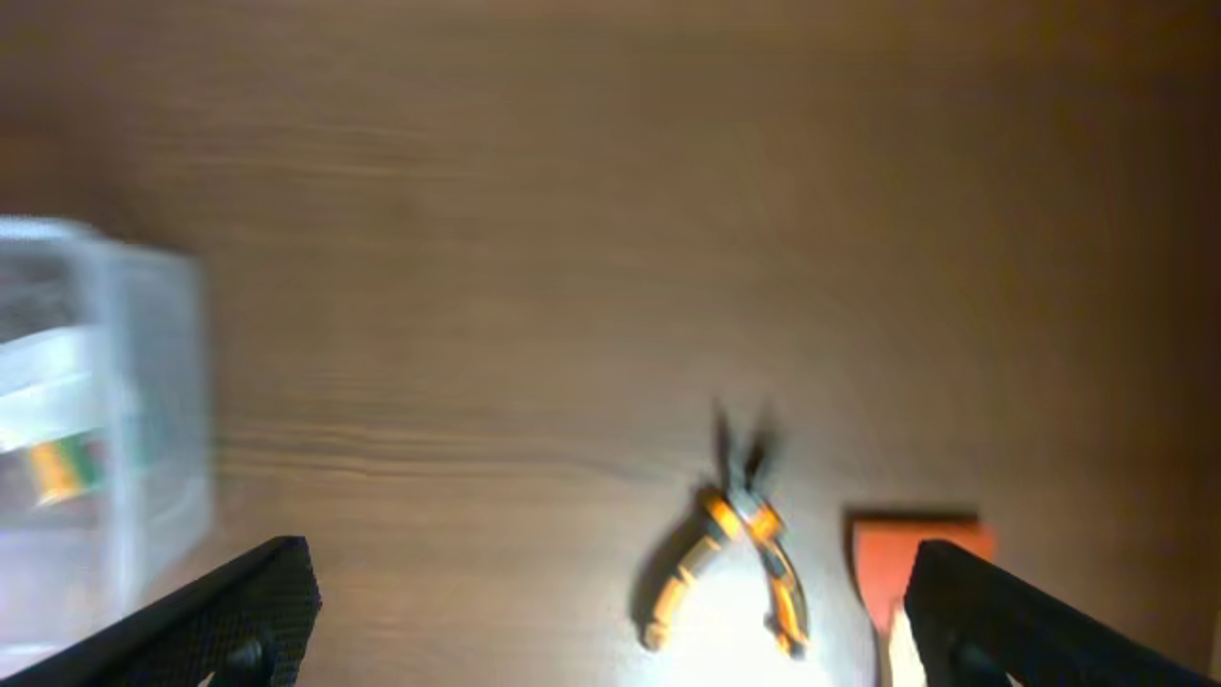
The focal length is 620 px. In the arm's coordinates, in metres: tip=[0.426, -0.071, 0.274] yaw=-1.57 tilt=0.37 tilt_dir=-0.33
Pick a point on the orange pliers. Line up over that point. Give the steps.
Orange pliers: pixel (735, 514)
Spot straight below the gripper: (550, 362)
Error right in the image ~ 0.114 m
Error up in the image ~ -0.094 m
Image right, in the arm's axes = (cos(yaw), sin(yaw)) = (cos(-1.57), sin(-1.57)) = (0.001, -1.000)
Image up, in the arm's axes = (-sin(yaw), cos(yaw)) = (1.000, 0.001)
Move = error right * image right + error up * image up = 0.114 * (0.001, -1.000) + (-0.094) * (1.000, 0.001) = (-0.094, -0.114) m
Goal = tip + move = (0.426, -0.071) + (-0.094, -0.114) = (0.332, -0.185) m
Length of the move = sqrt((-0.094)**2 + (-0.114)**2) = 0.148 m
Lined up before moving (within 0.02 m)? 0.148 >= 0.02, so no
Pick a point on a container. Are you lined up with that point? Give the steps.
Container: pixel (128, 502)
Spot straight below the gripper: (550, 362)
Error right in the image ~ -0.187 m
Error up in the image ~ -0.050 m
Image right, in the arm's axes = (cos(yaw), sin(yaw)) = (cos(-1.57), sin(-1.57)) = (0.001, -1.000)
Image up, in the arm's axes = (-sin(yaw), cos(yaw)) = (1.000, 0.001)
Move = error right * image right + error up * image up = -0.187 * (0.001, -1.000) + (-0.050) * (1.000, 0.001) = (-0.050, 0.187) m
Goal = tip + move = (0.426, -0.071) + (-0.050, 0.187) = (0.376, 0.116) m
Length of the move = sqrt((-0.050)**2 + 0.187**2) = 0.194 m
Lined up (within 0.02 m)? 0.194 >= 0.02, so no
